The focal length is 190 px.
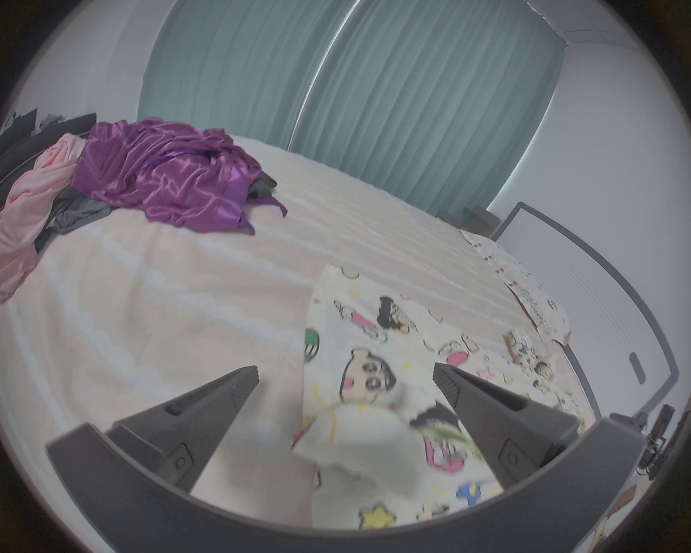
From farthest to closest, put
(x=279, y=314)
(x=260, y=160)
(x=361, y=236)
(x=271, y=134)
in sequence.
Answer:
(x=271, y=134)
(x=260, y=160)
(x=361, y=236)
(x=279, y=314)

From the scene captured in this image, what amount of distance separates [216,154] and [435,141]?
1.408 meters

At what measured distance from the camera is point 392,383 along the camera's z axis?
0.482ft

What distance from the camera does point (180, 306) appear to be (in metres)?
0.124

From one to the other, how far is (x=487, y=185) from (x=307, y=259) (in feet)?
5.815

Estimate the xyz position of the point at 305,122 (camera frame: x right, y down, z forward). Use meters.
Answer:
(-0.265, -1.038, 1.023)

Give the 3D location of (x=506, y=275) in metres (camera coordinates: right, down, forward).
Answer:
(0.715, -0.004, 0.657)

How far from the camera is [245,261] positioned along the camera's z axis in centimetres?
19.5

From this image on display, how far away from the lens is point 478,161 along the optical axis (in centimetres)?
111.8

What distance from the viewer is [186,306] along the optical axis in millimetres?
127

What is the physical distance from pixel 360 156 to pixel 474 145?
89.8cm

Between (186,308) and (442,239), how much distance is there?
0.795 meters

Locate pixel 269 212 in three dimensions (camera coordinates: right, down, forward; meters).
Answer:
(-0.128, -0.109, 0.297)

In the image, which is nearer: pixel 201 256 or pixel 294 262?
pixel 201 256

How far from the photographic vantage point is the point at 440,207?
55.11 inches

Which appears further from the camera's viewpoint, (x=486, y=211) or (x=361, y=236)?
(x=486, y=211)

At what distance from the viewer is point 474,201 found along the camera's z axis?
4.384ft

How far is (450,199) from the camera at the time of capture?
1350 mm

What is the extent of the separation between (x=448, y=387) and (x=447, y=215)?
66.45 inches

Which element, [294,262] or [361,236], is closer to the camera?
[294,262]

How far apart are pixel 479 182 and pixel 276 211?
1.673 meters

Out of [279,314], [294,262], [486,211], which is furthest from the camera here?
[486,211]

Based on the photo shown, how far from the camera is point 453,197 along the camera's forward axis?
1333 mm
